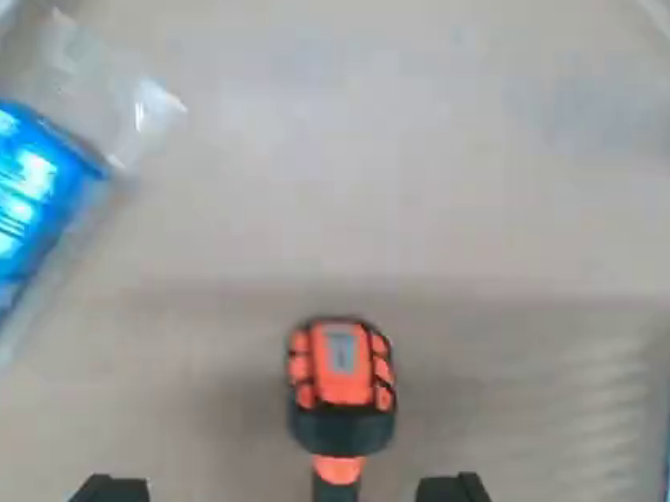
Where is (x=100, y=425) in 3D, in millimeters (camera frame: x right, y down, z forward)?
(-177, 132, 461)

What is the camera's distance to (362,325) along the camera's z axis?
17.78 inches

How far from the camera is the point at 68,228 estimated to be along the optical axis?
41.1 cm

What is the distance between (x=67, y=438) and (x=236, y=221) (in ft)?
0.689

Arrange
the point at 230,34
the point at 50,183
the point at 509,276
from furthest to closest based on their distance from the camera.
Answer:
1. the point at 509,276
2. the point at 230,34
3. the point at 50,183

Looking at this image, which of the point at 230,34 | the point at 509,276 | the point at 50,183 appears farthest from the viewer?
the point at 509,276

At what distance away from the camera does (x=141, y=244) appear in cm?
44.8

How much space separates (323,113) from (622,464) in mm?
356

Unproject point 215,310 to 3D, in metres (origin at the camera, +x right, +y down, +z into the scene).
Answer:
(-0.088, 0.044, 0.455)

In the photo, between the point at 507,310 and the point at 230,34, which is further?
the point at 507,310

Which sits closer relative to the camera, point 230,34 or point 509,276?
point 230,34

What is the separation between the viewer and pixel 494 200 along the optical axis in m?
0.457

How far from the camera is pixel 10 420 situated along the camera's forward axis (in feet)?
1.500

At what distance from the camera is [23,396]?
1.494 feet

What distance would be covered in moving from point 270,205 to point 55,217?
0.144m

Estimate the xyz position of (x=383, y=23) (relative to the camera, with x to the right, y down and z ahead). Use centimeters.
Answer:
(3.3, -15.6, 44.0)

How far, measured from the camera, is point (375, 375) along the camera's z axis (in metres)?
0.407

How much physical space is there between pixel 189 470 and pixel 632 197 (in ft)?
1.277

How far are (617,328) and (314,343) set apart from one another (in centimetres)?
23.3

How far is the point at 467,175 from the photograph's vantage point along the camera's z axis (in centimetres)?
45.4

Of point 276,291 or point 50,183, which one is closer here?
point 50,183

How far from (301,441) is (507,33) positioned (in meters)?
0.311

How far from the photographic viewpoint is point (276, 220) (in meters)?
0.451
